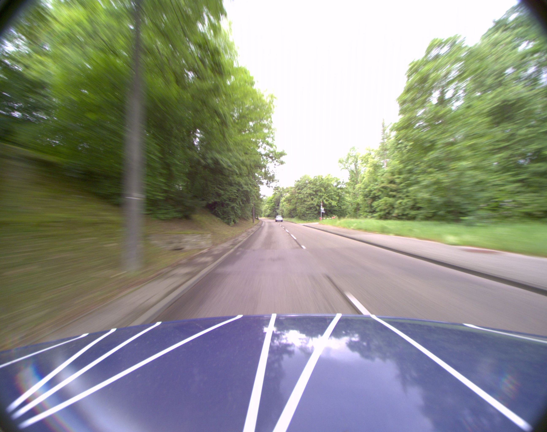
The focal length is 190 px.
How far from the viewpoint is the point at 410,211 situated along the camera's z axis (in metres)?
21.7

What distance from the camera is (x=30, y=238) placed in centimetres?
408

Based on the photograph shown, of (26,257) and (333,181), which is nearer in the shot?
(26,257)

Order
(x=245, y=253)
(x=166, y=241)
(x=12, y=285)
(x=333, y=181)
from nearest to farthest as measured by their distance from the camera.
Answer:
(x=12, y=285), (x=166, y=241), (x=245, y=253), (x=333, y=181)

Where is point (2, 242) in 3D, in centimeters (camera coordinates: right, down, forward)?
(-523, 47, 369)

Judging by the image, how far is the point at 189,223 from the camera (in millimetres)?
11890

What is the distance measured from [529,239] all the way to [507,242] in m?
0.84

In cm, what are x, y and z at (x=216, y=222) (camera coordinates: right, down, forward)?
(-508, 41, 1673)

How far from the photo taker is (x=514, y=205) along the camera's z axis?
1353 centimetres

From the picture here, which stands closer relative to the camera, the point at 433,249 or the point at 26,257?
the point at 26,257

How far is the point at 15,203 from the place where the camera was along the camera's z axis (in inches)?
190

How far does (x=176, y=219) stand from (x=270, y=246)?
5.61 metres

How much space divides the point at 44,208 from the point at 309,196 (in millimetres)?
37929

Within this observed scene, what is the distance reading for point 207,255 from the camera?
8026 mm

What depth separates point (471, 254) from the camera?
7368 mm

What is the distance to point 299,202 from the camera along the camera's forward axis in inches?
1647

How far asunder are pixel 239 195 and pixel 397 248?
1468 cm

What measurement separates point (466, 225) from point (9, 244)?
18554mm

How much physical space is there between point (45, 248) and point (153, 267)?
7.08 ft

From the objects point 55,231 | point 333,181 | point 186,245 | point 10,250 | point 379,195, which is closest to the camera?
point 10,250

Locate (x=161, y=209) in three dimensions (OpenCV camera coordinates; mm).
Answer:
(-5558, -445, 9461)

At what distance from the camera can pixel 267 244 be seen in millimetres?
11305

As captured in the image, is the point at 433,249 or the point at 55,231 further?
the point at 433,249
